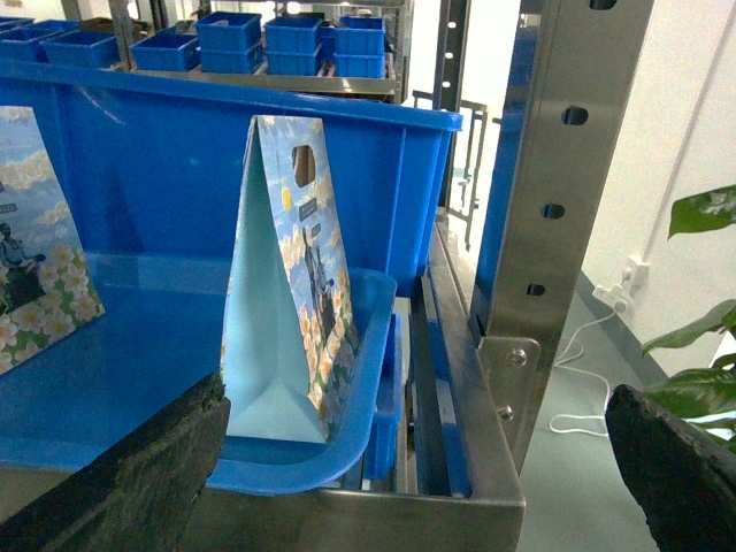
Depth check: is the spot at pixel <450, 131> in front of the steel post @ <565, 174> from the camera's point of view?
no
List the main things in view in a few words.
Flower-print bags, blue tray, blue bins, metal frame, plant leaves, white cable, black gripper fingers
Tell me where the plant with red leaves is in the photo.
The plant's leaves are green, not red, and it is at the right edge of the photo.
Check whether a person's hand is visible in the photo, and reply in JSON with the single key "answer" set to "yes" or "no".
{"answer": "no"}
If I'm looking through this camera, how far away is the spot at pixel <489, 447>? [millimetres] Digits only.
218
